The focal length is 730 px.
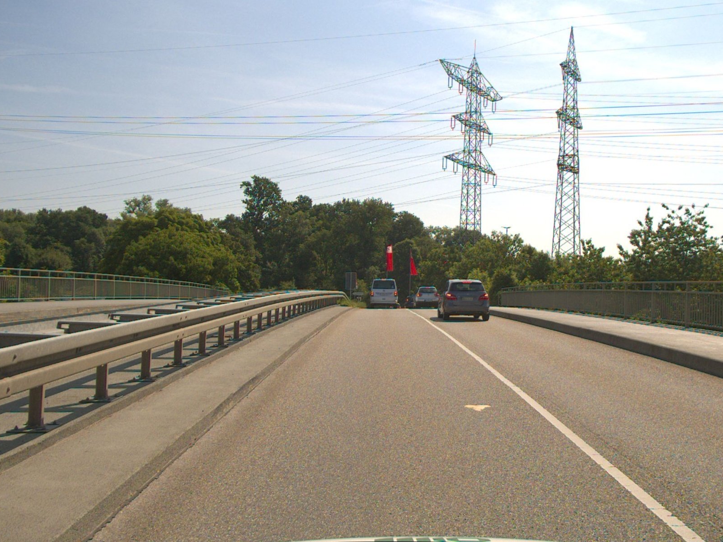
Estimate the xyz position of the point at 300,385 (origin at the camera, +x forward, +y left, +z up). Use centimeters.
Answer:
(983, 82, -146)

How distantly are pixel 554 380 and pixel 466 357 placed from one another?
320cm

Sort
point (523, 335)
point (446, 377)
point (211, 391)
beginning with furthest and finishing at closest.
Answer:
1. point (523, 335)
2. point (446, 377)
3. point (211, 391)

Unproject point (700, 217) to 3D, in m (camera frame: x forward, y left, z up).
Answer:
(40.37, -19.14, 2.89)

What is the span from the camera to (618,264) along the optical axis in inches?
1885

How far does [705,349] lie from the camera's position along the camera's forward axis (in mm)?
12610

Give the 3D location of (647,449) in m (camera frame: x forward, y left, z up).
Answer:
(6.25, -2.49, -1.48)

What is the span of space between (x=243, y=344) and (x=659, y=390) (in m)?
7.14

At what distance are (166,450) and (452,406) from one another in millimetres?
3672

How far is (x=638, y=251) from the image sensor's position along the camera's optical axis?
3995 centimetres

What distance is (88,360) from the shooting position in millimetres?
5626

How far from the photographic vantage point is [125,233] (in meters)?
72.5

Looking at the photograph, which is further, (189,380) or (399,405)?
(189,380)

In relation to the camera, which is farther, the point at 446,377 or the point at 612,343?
the point at 612,343

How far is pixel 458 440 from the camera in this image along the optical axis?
21.8 ft

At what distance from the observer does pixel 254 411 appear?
791 cm

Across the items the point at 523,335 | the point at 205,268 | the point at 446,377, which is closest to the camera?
the point at 446,377

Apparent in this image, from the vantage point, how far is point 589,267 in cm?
4561

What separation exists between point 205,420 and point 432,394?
10.6ft

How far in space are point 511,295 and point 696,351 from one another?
34.1 metres

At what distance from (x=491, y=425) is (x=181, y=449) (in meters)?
3.07

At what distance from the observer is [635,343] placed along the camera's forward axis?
1509 centimetres

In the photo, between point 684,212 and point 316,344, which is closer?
point 316,344
